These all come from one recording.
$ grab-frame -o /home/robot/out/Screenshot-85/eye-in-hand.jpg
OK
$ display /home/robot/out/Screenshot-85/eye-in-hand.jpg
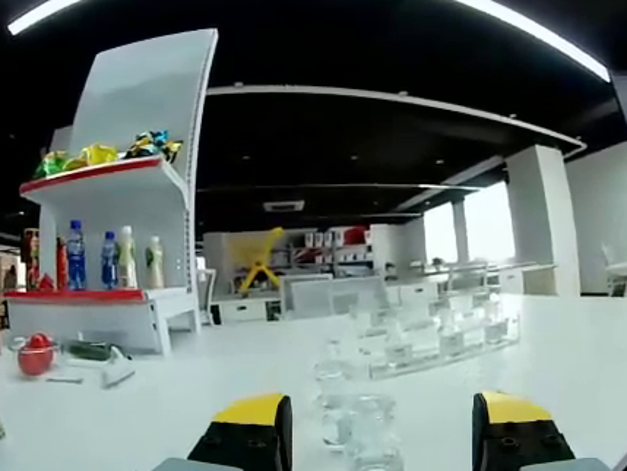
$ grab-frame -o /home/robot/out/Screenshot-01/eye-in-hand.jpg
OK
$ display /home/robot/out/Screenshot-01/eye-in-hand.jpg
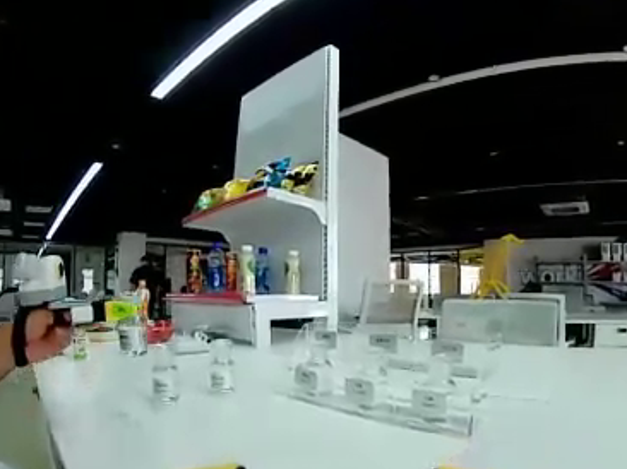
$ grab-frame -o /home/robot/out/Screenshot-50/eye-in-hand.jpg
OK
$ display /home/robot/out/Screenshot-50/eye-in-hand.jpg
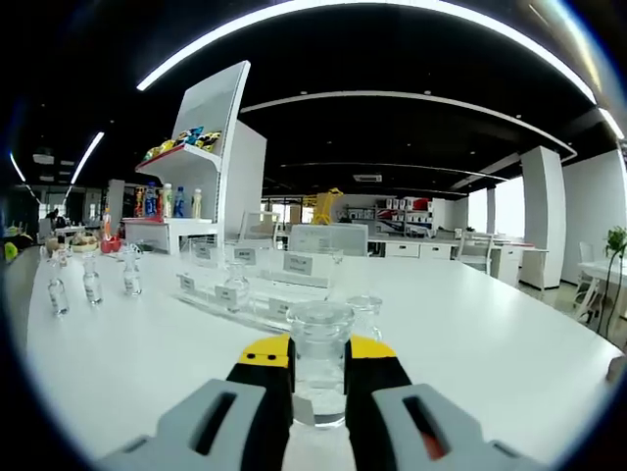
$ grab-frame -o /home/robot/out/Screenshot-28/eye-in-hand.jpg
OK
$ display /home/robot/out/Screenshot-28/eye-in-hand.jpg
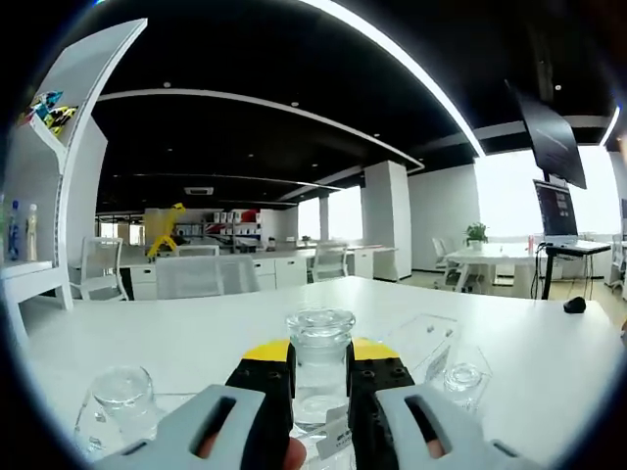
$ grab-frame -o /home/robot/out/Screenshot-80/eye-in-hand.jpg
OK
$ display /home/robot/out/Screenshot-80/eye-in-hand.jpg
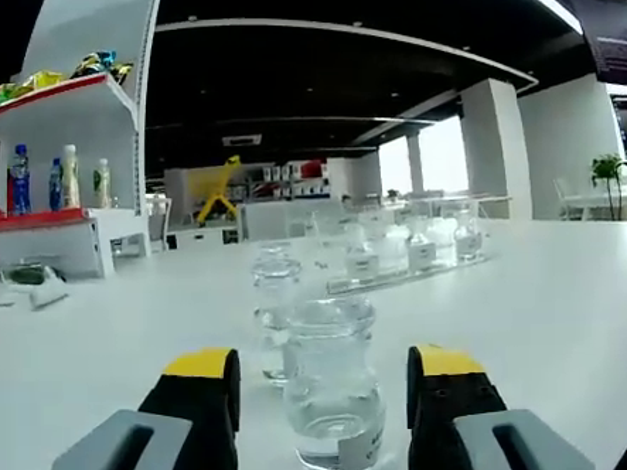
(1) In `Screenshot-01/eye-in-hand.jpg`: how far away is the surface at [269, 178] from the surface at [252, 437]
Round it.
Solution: 3 ft.
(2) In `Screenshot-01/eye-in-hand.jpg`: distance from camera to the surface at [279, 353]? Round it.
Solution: 3 ft.
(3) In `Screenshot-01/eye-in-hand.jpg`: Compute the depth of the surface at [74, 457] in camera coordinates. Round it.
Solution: 1 ft.
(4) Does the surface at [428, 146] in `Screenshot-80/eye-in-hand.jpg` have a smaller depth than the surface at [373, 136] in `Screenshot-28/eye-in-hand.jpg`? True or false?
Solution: False.
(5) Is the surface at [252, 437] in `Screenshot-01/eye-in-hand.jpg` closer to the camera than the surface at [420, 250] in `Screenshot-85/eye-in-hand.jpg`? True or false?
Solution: True.
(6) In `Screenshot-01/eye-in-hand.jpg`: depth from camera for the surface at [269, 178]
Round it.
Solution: 4 ft.
